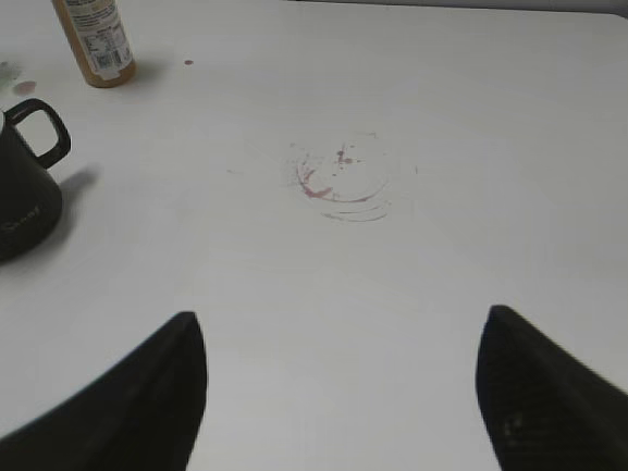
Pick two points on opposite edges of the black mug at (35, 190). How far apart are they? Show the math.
Actual span ≈ 11.0 cm
Opposite edges: (35, 99), (35, 244)
Span in pixels = 244 - 99 = 145 px
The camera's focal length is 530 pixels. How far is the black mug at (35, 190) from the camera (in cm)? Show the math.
Distance from the camera = focal length × actual span / span in pixels = 530 × 11.0 / 145 = 40.2 cm
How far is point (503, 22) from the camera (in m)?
0.61
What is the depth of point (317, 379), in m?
0.34
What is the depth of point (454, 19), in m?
0.61
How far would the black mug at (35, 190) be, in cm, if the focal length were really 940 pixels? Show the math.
Distance from the camera = focal length × actual span / span in pixels = 940 × 11.0 / 145 = 71.3 cm
